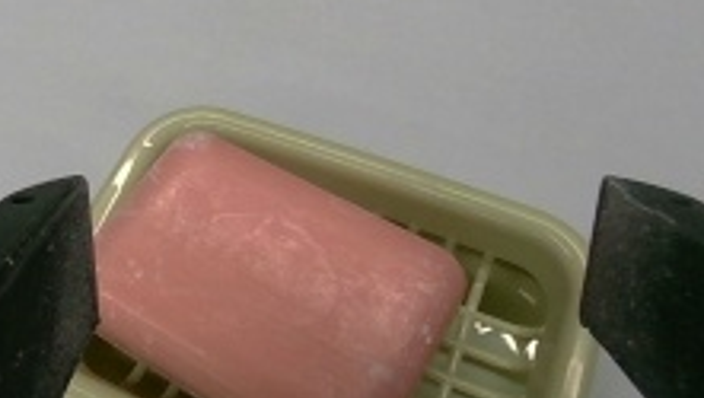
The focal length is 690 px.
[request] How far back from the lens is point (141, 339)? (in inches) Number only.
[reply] 5.6
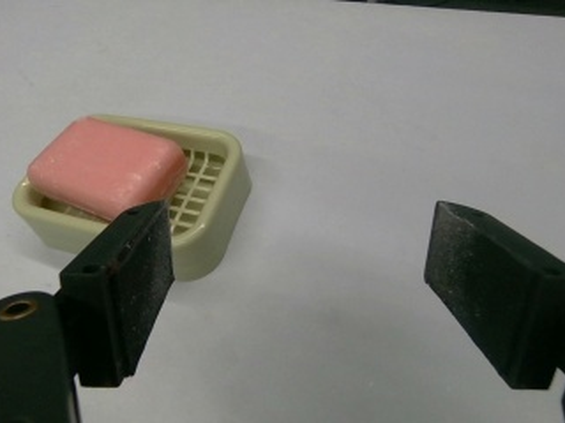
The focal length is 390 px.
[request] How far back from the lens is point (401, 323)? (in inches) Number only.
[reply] 7.4
